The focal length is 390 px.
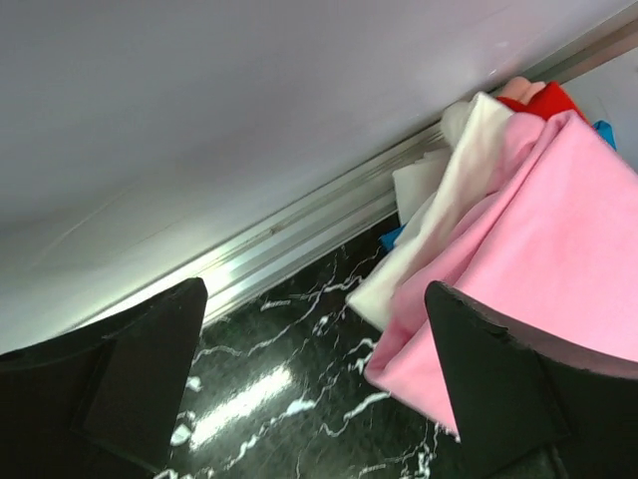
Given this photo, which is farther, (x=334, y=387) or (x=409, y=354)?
(x=334, y=387)

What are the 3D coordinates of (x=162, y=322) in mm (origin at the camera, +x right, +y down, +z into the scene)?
(-46, 23, 112)

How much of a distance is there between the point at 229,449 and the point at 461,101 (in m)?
0.36

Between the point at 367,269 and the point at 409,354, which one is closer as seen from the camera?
the point at 409,354

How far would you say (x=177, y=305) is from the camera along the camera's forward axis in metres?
0.12

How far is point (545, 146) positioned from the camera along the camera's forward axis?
0.23 metres

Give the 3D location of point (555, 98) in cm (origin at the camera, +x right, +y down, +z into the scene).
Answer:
(17.8, -11.0, 29.1)

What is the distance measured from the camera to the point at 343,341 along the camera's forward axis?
37.5 cm

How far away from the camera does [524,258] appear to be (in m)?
0.24

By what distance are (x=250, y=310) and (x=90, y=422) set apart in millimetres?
284

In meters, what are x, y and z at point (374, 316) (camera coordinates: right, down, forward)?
(0.041, 0.056, 0.295)

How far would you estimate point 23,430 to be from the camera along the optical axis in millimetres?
62

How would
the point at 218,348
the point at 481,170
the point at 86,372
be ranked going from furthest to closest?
the point at 218,348, the point at 481,170, the point at 86,372

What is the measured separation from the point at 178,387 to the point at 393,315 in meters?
0.19

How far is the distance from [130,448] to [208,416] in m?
0.29

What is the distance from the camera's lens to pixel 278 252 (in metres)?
0.36

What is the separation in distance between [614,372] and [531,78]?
1.318ft

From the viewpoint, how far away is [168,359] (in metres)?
0.12

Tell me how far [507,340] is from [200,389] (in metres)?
0.32

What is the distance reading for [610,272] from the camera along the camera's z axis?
25.3 cm

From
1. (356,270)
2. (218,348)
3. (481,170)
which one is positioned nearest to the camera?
(481,170)

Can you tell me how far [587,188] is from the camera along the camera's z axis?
23.7 cm

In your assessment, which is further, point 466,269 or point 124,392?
point 466,269
